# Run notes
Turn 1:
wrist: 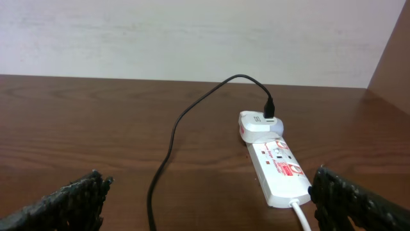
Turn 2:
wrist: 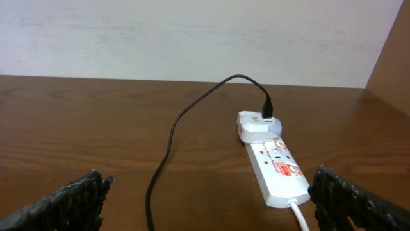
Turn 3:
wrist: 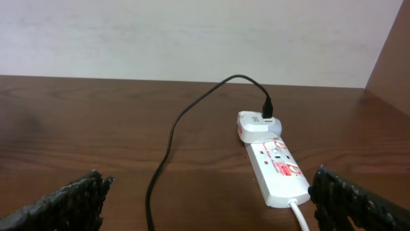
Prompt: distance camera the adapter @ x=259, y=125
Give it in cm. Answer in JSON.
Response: {"estimate_cm": 33.6}

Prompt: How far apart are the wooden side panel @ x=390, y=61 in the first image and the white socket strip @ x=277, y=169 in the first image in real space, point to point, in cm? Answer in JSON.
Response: {"estimate_cm": 53.4}

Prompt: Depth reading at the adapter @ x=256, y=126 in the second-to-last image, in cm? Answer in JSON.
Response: {"estimate_cm": 33.5}

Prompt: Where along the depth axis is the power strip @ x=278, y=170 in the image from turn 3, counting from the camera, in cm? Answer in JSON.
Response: {"estimate_cm": 29.4}

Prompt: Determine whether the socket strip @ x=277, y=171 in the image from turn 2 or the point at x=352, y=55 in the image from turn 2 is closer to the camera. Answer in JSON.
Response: {"estimate": "socket strip @ x=277, y=171 in the image from turn 2"}

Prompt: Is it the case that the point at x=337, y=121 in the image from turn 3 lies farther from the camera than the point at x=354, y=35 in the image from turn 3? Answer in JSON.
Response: {"estimate": false}

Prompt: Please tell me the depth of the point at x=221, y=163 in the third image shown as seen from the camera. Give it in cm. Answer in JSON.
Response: {"estimate_cm": 33.6}

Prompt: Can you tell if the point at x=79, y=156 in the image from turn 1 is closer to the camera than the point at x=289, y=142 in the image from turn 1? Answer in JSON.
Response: {"estimate": true}

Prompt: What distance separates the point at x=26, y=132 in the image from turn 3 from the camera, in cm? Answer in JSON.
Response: {"estimate_cm": 37.7}

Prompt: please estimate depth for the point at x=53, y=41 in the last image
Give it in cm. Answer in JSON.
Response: {"estimate_cm": 53.9}

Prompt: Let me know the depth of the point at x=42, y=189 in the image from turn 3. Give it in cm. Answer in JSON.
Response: {"estimate_cm": 27.7}

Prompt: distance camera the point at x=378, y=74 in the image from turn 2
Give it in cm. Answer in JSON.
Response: {"estimate_cm": 59.6}

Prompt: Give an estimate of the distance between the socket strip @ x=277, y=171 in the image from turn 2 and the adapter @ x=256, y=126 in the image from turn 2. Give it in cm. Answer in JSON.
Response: {"estimate_cm": 7.8}

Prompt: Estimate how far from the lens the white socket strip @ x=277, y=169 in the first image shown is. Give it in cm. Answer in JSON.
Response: {"estimate_cm": 29.5}

